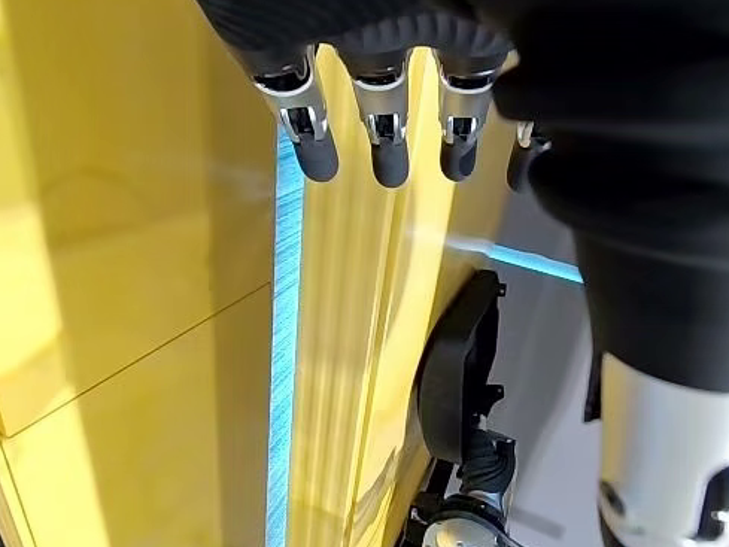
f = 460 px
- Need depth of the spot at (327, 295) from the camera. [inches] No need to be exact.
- About 9 in.
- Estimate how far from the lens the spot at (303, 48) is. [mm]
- 115 mm, roughly.
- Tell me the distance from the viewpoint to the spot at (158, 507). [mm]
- It's roughly 613 mm from the lens.
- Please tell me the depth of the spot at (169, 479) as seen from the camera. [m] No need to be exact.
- 0.62 m.
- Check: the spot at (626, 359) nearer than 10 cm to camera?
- yes
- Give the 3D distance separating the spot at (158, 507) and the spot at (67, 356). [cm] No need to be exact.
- I get 28 cm.
